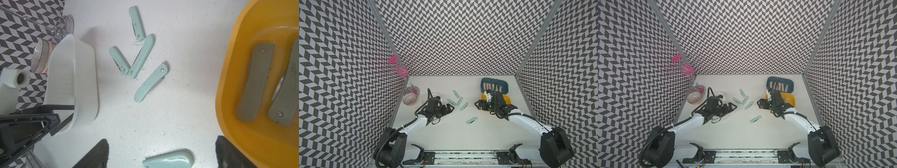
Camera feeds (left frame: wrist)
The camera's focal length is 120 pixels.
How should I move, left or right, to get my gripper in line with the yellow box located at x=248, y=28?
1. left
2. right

2.

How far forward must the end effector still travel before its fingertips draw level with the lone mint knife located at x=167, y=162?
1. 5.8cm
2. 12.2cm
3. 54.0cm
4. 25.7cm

1.

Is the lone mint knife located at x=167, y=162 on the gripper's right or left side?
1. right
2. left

1.

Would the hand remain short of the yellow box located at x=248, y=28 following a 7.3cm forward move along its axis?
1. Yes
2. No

1.

